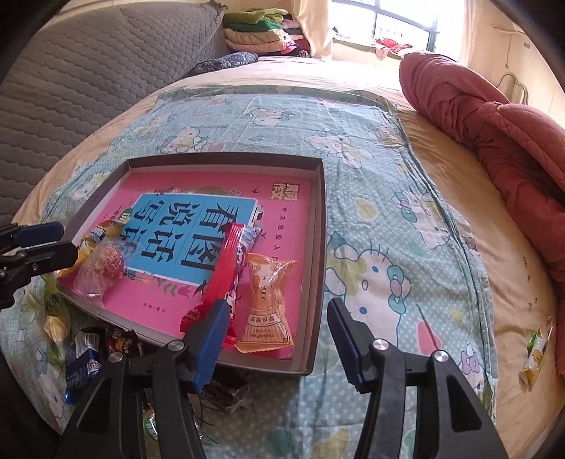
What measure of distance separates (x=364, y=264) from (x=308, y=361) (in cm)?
11.4

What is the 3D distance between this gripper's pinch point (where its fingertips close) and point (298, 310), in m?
0.030

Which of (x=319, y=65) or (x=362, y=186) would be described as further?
(x=319, y=65)

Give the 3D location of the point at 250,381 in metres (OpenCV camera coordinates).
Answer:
(-0.021, 0.094, 0.132)

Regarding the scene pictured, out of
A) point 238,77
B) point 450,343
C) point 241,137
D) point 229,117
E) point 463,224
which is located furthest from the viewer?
point 238,77

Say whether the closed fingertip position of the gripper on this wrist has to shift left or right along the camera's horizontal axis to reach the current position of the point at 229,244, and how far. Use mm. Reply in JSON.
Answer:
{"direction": "left", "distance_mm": 39}

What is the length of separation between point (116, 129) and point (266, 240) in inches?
22.98

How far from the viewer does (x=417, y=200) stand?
252 mm

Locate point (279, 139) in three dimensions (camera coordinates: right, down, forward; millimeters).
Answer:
(-1, -177, 327)

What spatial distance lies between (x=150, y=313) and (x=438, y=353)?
19.4 cm

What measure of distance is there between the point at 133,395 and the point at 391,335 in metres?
0.176

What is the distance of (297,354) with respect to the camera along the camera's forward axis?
0.405 ft

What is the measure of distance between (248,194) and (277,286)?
13.1cm

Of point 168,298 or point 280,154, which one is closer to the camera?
point 168,298

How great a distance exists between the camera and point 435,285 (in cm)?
17.9

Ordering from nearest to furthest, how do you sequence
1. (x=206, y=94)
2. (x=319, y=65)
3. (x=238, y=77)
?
1. (x=206, y=94)
2. (x=238, y=77)
3. (x=319, y=65)

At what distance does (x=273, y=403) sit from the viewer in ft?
0.395

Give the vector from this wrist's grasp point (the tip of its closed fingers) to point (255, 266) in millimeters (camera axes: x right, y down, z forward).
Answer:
(-20, -22, 31)

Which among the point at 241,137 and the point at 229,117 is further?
the point at 229,117

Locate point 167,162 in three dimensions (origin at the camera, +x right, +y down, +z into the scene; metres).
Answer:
(-0.161, -0.122, 0.264)

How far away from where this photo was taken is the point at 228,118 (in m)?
0.387

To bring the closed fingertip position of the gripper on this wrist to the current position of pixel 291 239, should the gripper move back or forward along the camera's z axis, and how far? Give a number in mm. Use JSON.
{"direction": "forward", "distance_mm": 72}

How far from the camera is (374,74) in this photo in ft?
2.917

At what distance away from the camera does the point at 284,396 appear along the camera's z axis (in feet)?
0.405

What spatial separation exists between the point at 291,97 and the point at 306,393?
58.8 centimetres

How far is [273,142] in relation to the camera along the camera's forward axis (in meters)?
0.321
